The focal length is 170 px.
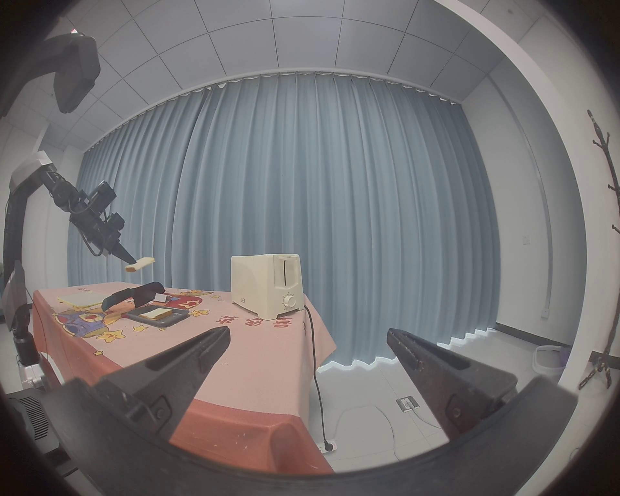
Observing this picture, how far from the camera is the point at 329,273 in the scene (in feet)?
4.070

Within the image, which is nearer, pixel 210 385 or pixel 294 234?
pixel 210 385

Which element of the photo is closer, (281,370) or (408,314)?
(281,370)

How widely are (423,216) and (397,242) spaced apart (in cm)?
34.2

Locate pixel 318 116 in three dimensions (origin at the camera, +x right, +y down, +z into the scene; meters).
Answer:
(0.084, -1.176, 1.262)

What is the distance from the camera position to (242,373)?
0.188m

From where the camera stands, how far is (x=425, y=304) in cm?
121.6

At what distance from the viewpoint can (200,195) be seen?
1215mm

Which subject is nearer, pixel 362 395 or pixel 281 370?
pixel 281 370

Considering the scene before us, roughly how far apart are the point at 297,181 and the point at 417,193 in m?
1.006

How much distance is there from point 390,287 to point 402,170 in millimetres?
999

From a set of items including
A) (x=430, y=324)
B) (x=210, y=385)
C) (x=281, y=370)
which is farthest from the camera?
(x=430, y=324)

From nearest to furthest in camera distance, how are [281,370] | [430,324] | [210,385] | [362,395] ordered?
[210,385] → [281,370] → [362,395] → [430,324]

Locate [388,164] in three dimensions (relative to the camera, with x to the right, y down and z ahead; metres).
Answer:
(0.672, -0.717, 1.263)

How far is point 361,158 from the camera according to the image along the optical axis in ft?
4.152

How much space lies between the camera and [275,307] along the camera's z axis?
0.399 meters

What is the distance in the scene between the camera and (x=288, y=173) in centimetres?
124.8

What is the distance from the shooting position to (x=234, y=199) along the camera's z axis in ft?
4.072

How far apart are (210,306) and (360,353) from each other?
1.232 meters

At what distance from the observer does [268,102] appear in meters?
1.311

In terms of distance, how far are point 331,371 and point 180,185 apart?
2007mm

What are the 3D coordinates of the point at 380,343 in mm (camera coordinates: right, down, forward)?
(587, 778, 1210)

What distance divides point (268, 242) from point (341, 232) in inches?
21.43
